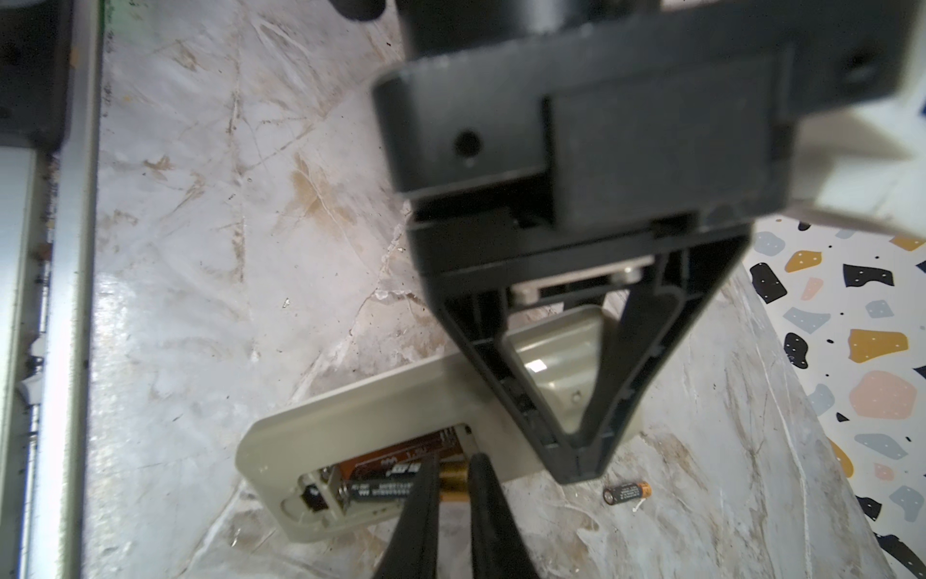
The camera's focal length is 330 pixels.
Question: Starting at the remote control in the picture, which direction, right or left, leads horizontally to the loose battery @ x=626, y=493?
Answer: right

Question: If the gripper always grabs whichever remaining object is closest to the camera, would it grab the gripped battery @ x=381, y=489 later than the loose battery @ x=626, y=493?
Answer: no

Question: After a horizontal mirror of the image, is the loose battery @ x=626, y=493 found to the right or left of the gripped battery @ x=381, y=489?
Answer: left

